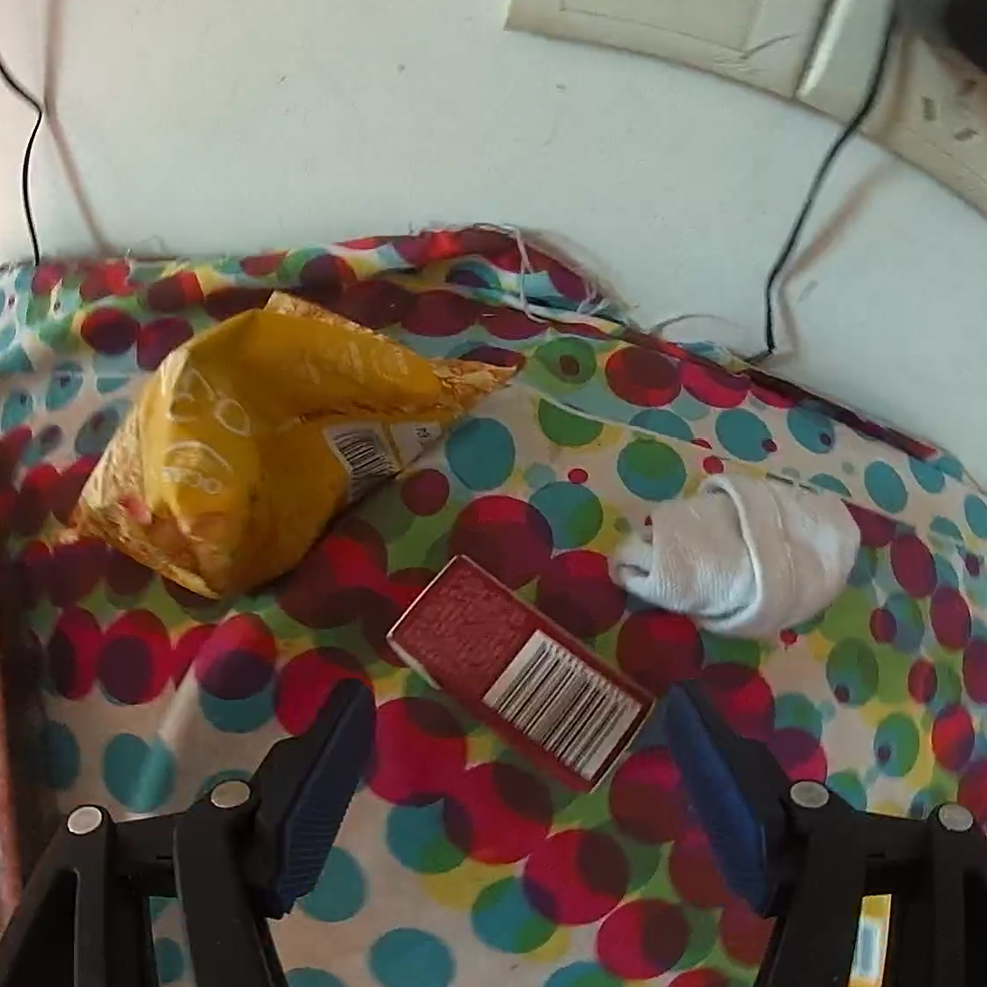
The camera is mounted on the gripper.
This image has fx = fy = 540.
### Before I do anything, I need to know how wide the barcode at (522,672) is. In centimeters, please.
2 centimeters wide.

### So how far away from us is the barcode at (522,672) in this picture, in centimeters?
I'd estimate 12 centimeters.

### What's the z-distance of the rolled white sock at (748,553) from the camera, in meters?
Somewhere near 0.13 meters.

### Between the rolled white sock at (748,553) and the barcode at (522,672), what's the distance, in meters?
About 0.07 meters, straight-line.

